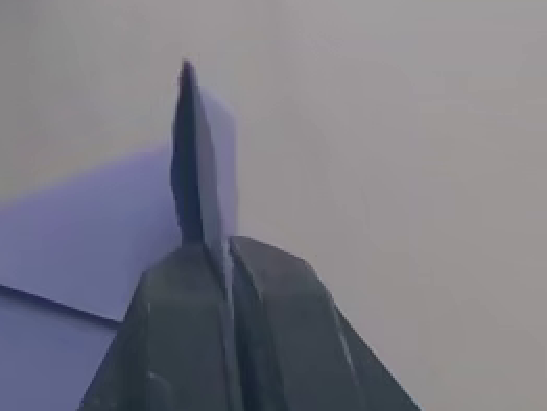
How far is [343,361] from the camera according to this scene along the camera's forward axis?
71 mm

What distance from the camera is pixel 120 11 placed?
0.668 feet

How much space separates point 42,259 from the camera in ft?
0.431

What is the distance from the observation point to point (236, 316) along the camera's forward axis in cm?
7.4

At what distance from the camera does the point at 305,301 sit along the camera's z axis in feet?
0.249

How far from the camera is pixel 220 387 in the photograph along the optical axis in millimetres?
67

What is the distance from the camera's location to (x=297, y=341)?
71 mm
